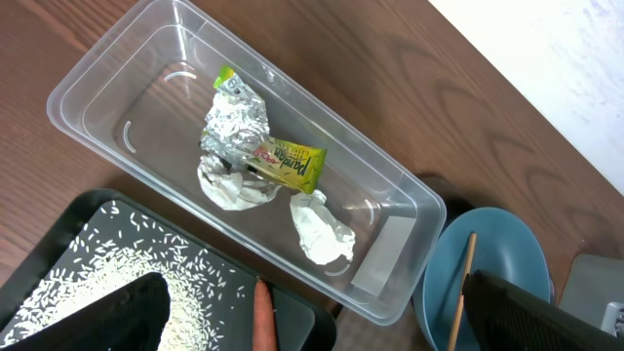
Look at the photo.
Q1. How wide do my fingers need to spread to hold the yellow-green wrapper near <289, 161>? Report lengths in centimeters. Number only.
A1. 6.8

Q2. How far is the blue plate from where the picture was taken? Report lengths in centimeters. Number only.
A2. 43.2

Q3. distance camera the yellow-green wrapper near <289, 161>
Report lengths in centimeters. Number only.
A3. 32.2

